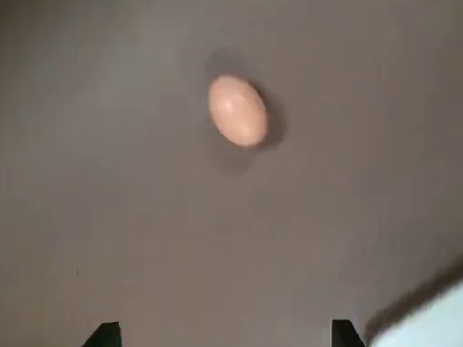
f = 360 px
<question>How far apart are the jaw tips and the egg?
[A] 0.167 m
[B] 0.059 m
[C] 0.084 m
[D] 0.118 m</question>
<answer>A</answer>
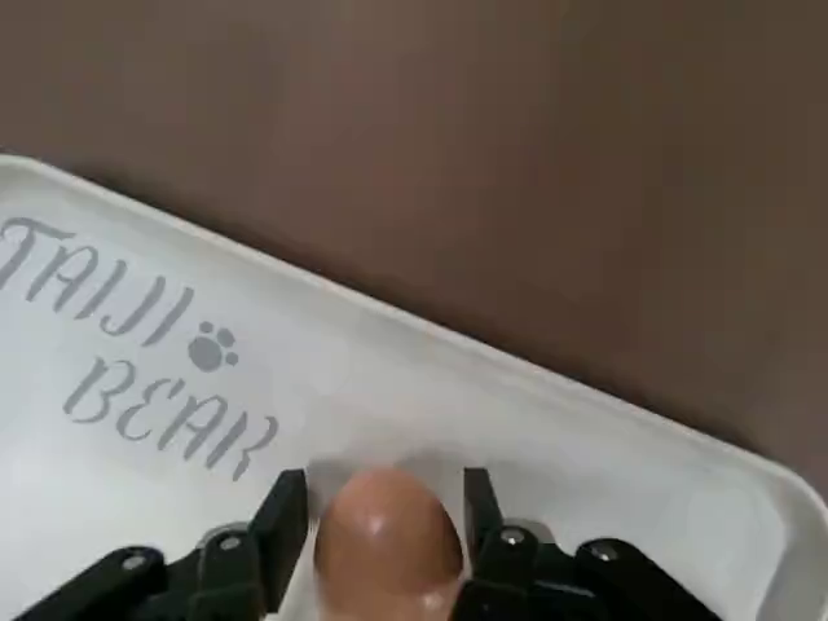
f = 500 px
<question>How far apart are the jaw tips and the egg?
[A] 0.029 m
[B] 0.043 m</question>
<answer>A</answer>
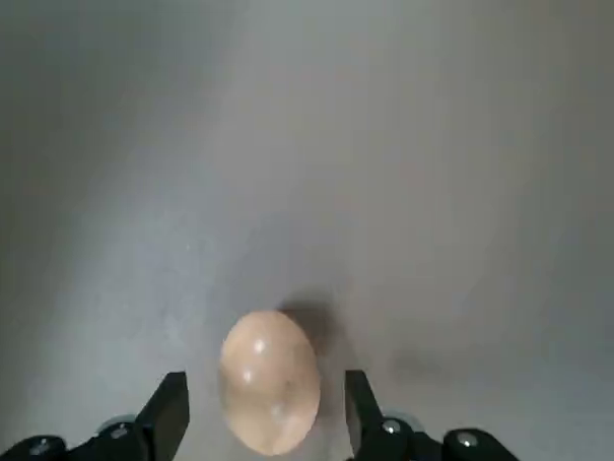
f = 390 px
<question>How far apart are the jaw tips and the egg? Use m.</question>
<answer>0.010 m</answer>
